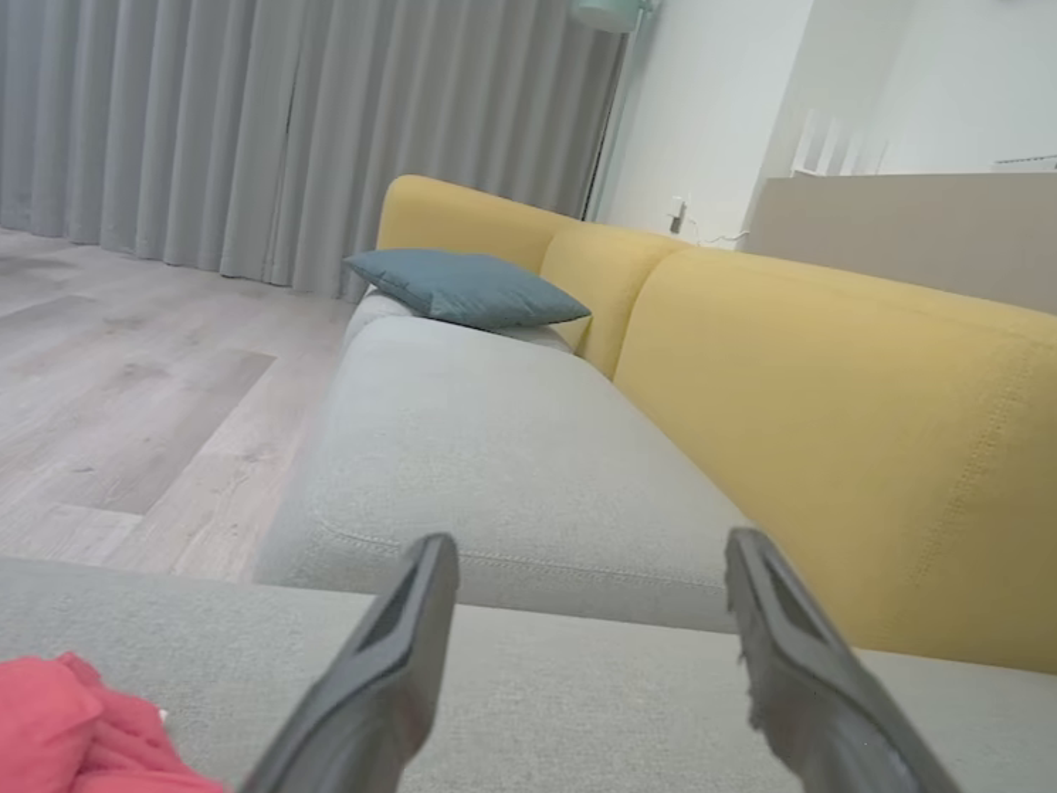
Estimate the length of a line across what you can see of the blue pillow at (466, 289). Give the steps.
Real span ≈ 54.1 cm
Edge pixels: (366, 280), (578, 301)
Span in the image = √((578 − 366)² + (301 − 280)²) = 213 px
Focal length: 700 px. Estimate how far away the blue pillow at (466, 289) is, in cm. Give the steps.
Depth = focal length × real span ÷ span in the image = 700 × 54.1 ÷ 213 = 177.8 cm
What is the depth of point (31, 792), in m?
0.193
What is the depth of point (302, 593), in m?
0.446
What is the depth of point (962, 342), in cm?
70.9
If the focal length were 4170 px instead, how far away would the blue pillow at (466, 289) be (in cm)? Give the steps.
Depth = focal length × real span ÷ span in the image = 4170 × 54.1 ÷ 213 = 1059.1 cm
